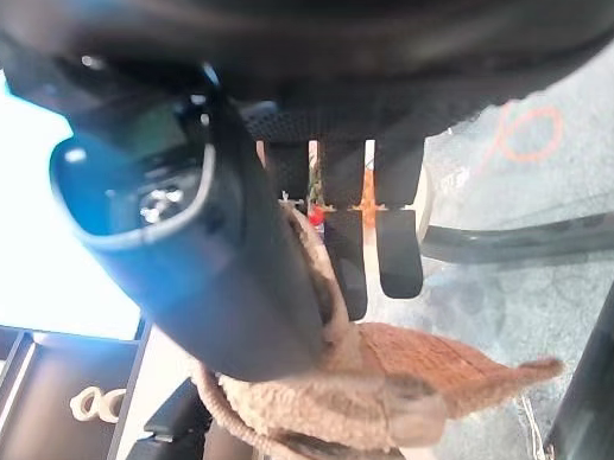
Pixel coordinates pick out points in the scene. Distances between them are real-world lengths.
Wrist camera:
Q1. Straight-line distance, point (260, 98) to point (481, 457)? No need to be exact. Tell me briefly.
A1. It's about 0.38 m.

Q2. Along the optical axis, what's the offset from point (176, 304) to point (570, 181)? No need to be exact. Tell me briefly.
A2. 0.24 m farther.

Q3. Distance of point (512, 433) from the lens? No need to be exact. Tell me briefly.
A3. Roughly 0.29 m.

